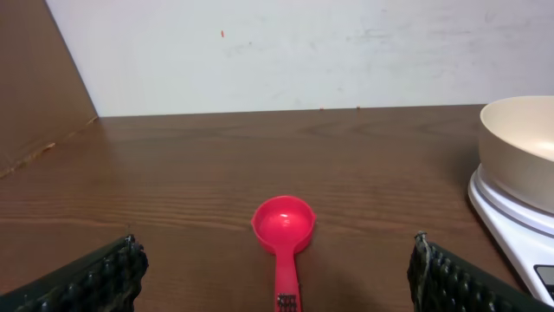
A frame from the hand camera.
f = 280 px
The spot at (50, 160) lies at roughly 50.9 centimeters from the camera.
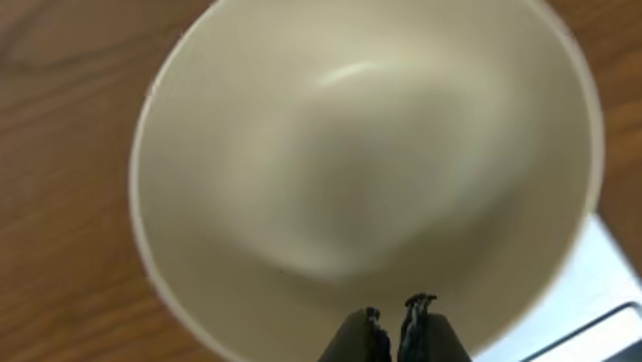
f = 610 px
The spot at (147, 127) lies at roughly 23.7 centimeters from the camera.
